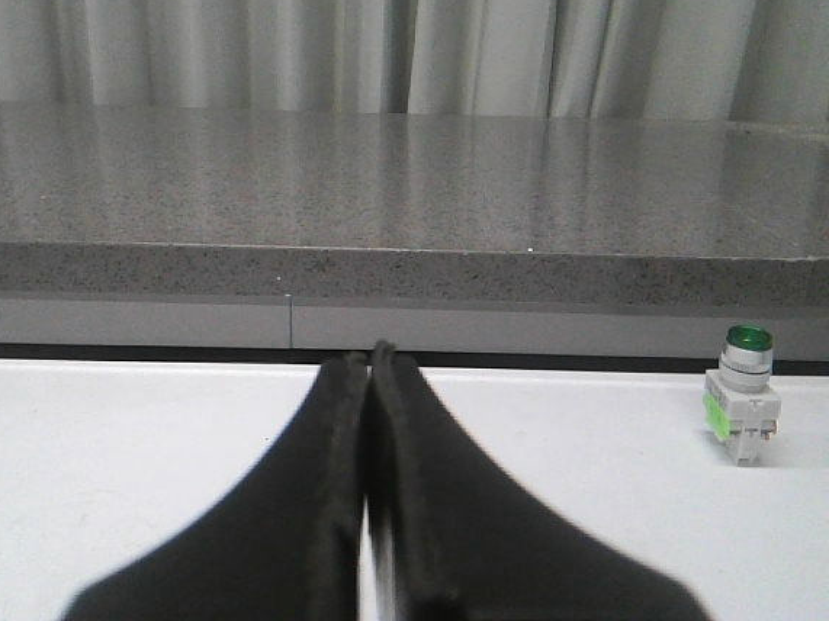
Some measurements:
Prompt: Looking at this picture, how long is the green-capped switch at (x=742, y=395) in cm? Tell me briefly.
Response: The object referred to as the green-capped switch at (x=742, y=395) is roughly 8.5 cm long.

